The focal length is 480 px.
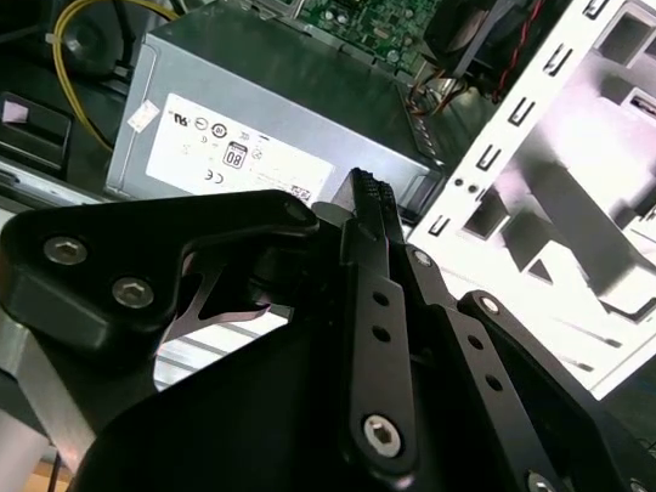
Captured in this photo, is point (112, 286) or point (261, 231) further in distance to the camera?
point (261, 231)

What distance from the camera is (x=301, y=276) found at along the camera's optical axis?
11.4cm

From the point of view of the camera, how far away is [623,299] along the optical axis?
270 millimetres

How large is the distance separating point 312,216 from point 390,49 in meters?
0.243

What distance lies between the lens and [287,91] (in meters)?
0.209

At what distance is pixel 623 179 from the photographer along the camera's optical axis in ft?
1.243

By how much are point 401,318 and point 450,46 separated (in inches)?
7.25

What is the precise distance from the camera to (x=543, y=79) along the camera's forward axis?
0.178 metres

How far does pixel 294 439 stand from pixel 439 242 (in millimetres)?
167

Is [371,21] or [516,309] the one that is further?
[516,309]

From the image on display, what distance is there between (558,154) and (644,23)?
0.107 meters

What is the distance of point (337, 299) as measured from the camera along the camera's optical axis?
0.313 ft

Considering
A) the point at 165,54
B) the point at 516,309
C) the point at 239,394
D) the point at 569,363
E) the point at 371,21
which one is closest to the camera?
the point at 239,394

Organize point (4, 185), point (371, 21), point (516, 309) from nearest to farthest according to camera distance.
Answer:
point (4, 185), point (371, 21), point (516, 309)

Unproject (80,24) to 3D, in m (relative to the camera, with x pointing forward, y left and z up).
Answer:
(0.328, 0.173, 0.155)

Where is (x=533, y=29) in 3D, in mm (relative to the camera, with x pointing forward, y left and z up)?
(178, -78, 82)

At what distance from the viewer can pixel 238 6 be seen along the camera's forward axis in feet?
0.979

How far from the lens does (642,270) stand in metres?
0.258

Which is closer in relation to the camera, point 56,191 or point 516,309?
point 56,191

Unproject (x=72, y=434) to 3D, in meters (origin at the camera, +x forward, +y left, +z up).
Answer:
(0.068, 0.036, -0.027)

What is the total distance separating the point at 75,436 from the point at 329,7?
0.303 m

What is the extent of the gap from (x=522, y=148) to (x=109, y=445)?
14.69 inches

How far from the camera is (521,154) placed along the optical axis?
1.223 ft
